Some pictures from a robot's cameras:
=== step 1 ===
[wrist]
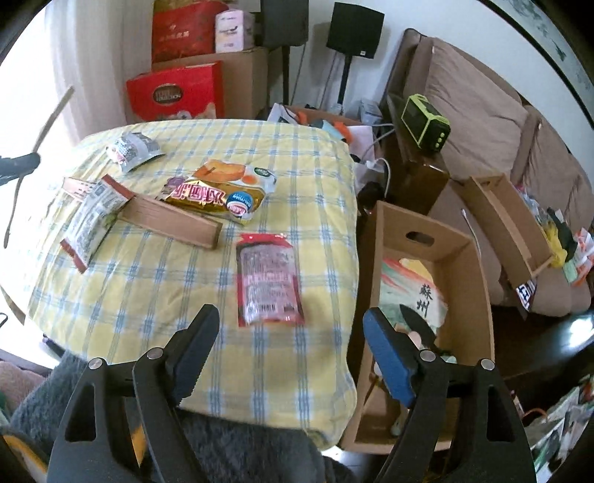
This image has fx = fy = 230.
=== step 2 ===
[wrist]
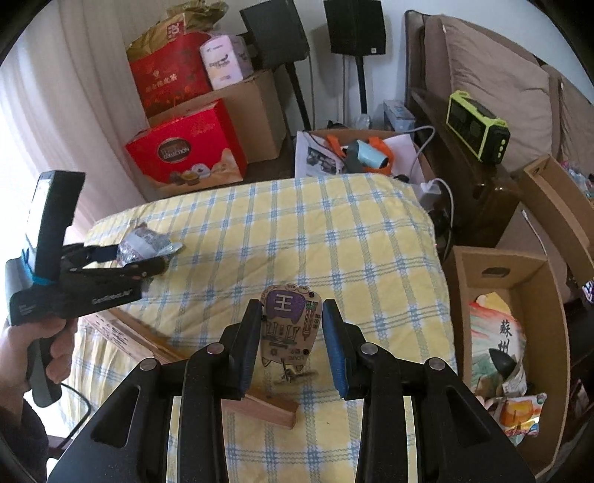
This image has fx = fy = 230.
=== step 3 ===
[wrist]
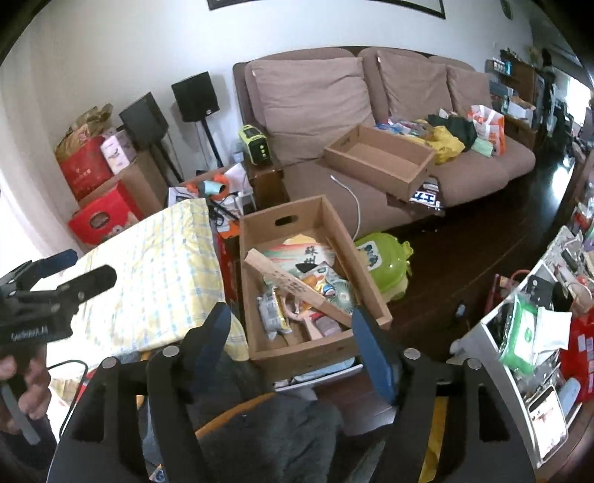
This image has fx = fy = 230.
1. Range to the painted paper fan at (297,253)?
Approx. 0.619 m.
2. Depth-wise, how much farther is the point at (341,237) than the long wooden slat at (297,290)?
Approx. 0.091 m.
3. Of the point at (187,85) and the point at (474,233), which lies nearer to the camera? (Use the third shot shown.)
The point at (187,85).
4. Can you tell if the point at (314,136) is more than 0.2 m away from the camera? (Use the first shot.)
Yep.
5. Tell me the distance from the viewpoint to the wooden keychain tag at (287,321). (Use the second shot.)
Approx. 0.116 m.
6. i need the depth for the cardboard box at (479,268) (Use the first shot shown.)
Approx. 0.324 m.
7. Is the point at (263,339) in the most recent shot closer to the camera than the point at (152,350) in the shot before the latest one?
Nope.
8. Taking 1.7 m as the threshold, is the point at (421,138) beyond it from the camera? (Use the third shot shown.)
Nope.
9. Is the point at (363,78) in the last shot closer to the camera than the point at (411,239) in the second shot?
Nope.
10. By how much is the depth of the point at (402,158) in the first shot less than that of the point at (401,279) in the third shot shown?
0.201 m.
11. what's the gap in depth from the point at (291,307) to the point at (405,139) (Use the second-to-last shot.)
Approx. 0.441 m.
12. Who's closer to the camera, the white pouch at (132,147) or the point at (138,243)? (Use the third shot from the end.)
The point at (138,243).
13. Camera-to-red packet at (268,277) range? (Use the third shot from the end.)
Approx. 0.173 m.
